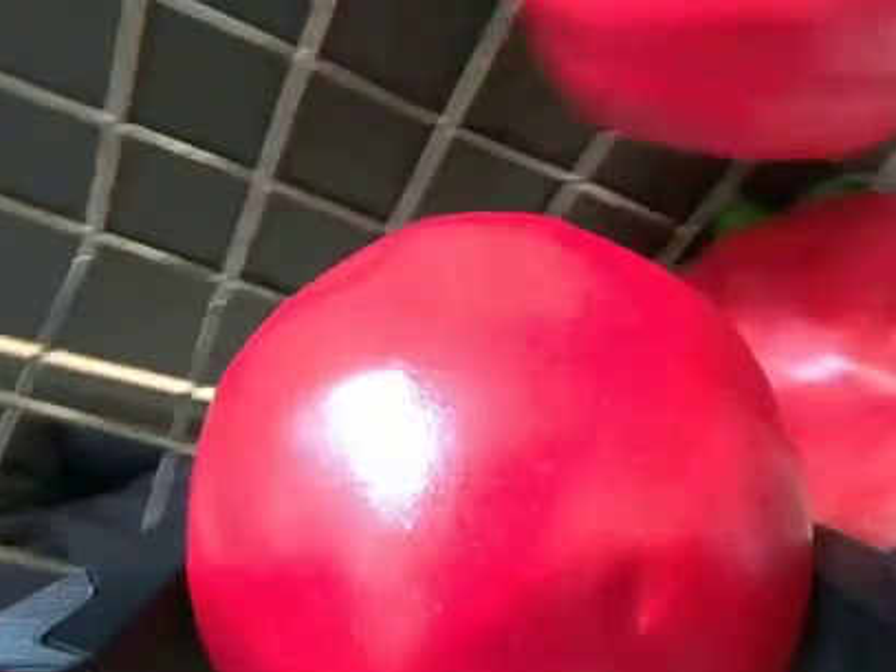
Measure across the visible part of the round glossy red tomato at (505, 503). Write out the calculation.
Physical span ≈ 6.1 cm
Opposite edges: (190, 503), (802, 503)
Span in pixels = 802 − 190 = 612 px
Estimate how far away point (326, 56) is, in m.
0.138
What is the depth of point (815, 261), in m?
0.128
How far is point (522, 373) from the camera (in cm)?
6.2
